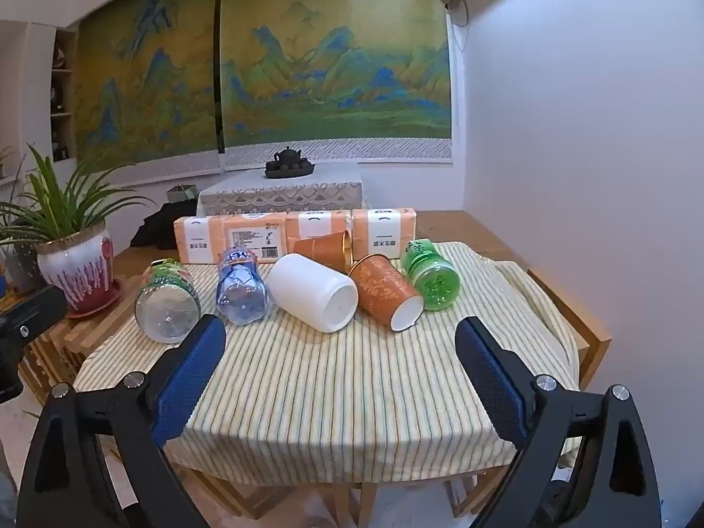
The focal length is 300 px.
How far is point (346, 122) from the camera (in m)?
1.74
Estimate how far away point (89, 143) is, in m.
1.74
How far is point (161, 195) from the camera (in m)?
1.88
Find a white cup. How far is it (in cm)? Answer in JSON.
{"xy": [317, 294], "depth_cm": 31.7}
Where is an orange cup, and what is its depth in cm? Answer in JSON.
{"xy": [390, 299], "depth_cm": 32.7}
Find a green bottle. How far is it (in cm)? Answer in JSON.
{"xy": [433, 274], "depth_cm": 35.8}
